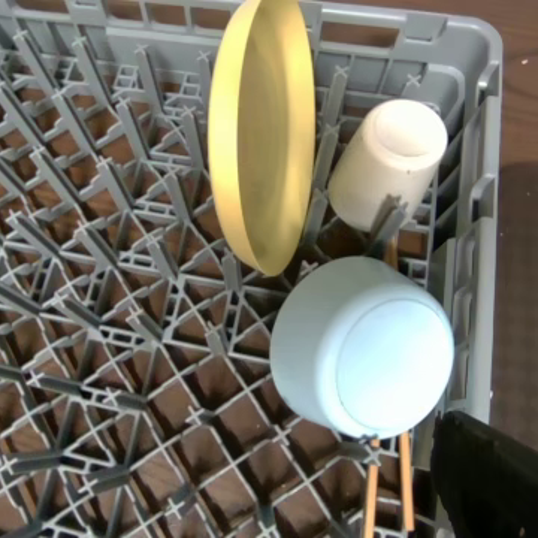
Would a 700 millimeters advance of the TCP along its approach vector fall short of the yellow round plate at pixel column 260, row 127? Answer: no
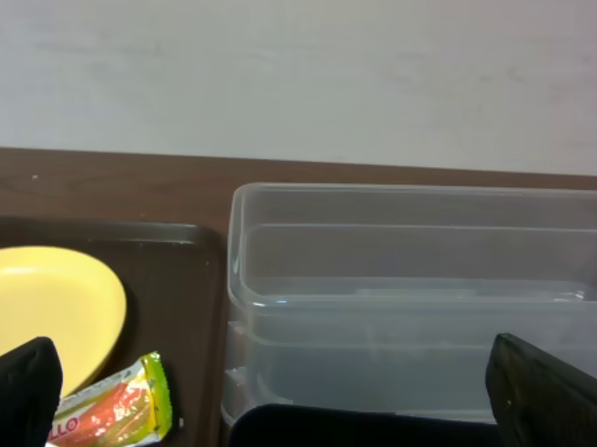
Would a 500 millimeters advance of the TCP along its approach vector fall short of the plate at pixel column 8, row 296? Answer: no
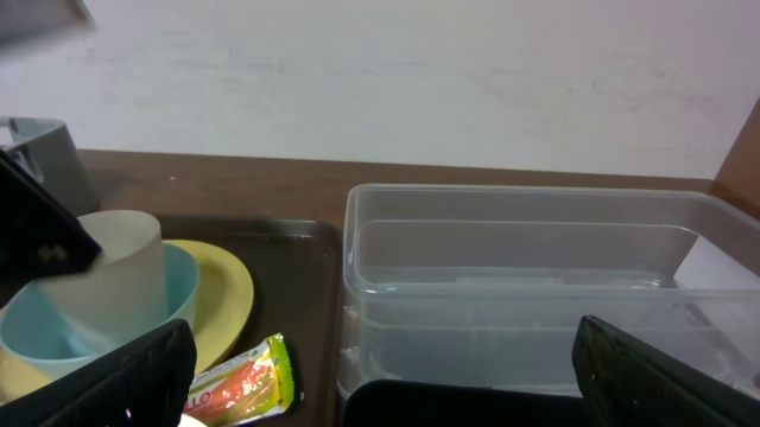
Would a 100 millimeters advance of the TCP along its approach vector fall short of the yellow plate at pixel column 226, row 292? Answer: yes
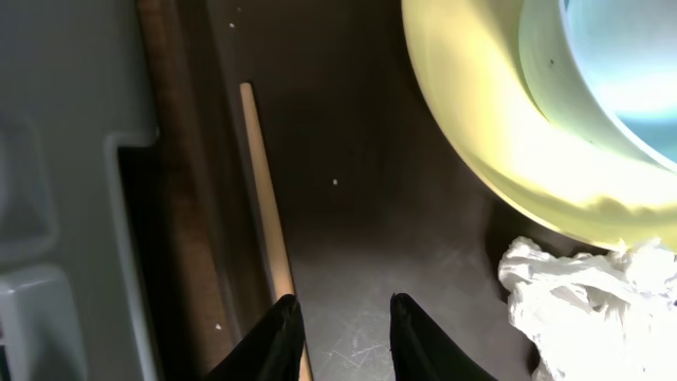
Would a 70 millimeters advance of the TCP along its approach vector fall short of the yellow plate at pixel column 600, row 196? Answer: no
